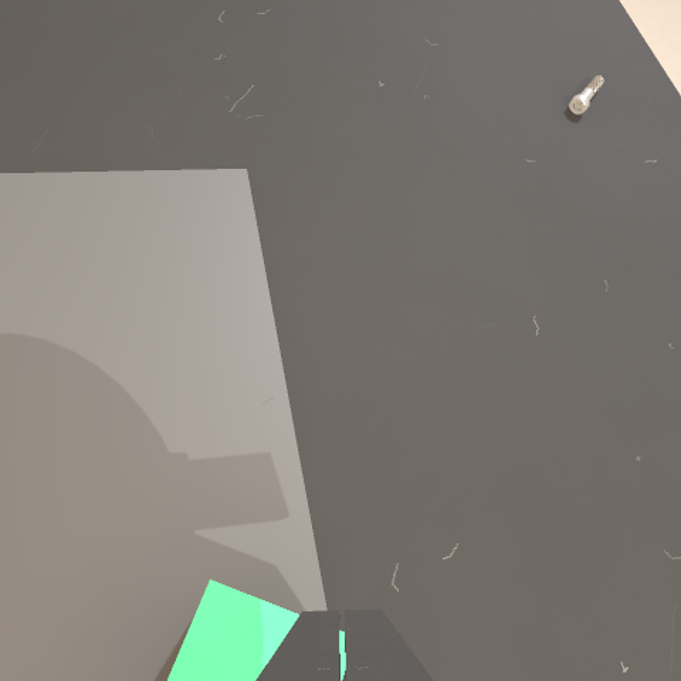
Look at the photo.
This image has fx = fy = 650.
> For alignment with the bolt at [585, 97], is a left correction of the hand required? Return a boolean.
false
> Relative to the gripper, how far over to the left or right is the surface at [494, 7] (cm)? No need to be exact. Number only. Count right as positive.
8
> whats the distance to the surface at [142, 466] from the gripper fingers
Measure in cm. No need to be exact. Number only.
9
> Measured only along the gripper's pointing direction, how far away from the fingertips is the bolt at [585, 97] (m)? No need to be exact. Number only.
0.20
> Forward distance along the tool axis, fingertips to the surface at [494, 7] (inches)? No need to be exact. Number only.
10
